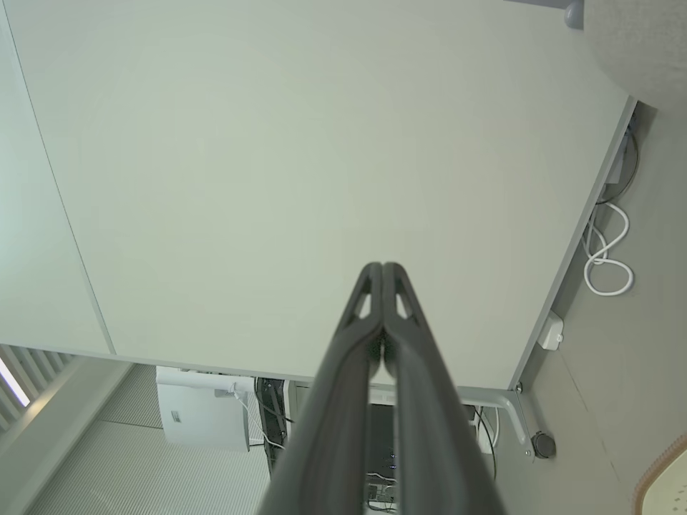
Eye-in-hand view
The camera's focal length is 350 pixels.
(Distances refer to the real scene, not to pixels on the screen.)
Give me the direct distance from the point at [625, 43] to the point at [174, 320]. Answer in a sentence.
A string stretched from the point at [625, 43] to the point at [174, 320] would measure 105.3 centimeters.
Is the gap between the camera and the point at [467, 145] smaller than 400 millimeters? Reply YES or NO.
NO.
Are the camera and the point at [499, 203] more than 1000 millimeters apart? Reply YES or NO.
NO.
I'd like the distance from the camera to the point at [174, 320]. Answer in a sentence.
The camera is separated from the point at [174, 320] by 98.4 centimeters.
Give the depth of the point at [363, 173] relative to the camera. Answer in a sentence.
From the viewpoint of this photo, the point at [363, 173] is 70.9 centimeters away.
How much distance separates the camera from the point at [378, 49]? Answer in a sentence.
The range from the camera to the point at [378, 49] is 59.2 centimeters.
